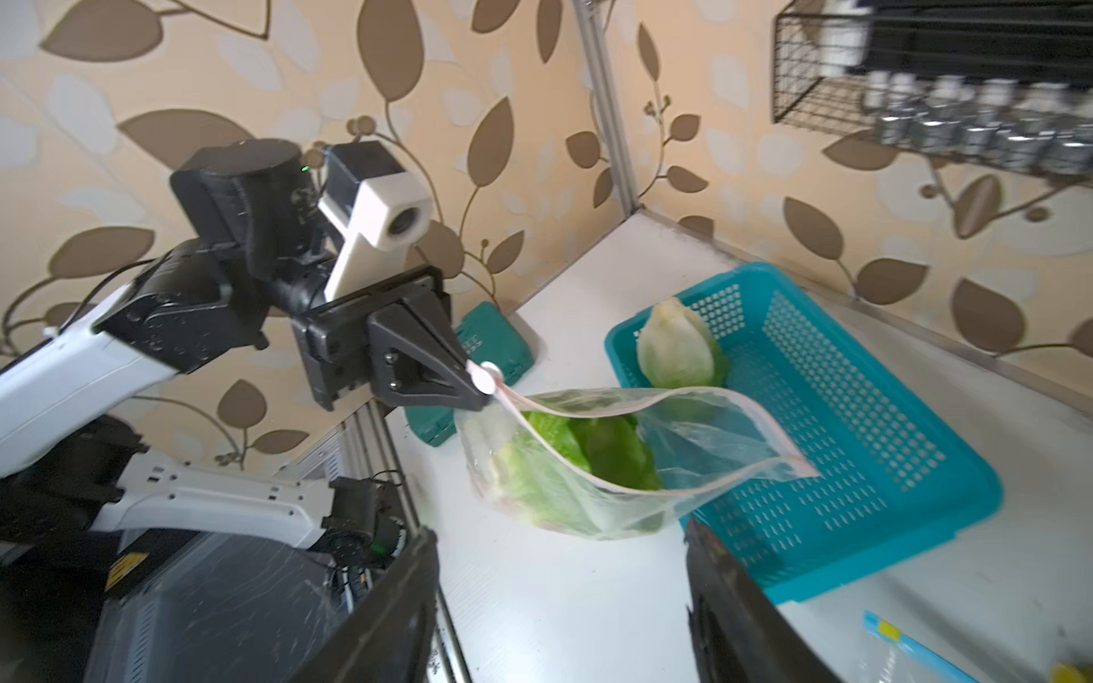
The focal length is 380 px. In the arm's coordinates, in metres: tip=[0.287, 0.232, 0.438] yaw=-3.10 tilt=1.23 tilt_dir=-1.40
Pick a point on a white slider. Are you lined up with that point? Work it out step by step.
White slider: at (489, 374)
Spot straight below the gripper: (699, 674)
Offset right in the picture ≈ -0.065 m
Offset up in the picture ≈ 0.111 m
Picture right, in the arm's axes = (cos(yaw), sin(yaw)) = (cos(-3.10), sin(-3.10)) = (-0.999, -0.042)
Picture up, in the arm's axes = (-sin(yaw), cos(yaw)) = (0.042, -0.999)
Move = offset right · picture right + offset up · picture up = -0.065 · (-0.999, -0.042) + 0.111 · (0.042, -0.999) = (0.070, -0.108) m
Target = tip + move = (0.287, 0.232) + (0.070, -0.108) = (0.357, 0.124) m
Length of the move = √(0.070² + (-0.108)²) = 0.129 m
Lined up (within 0.02 m)? 0.129 ≥ 0.02, so no
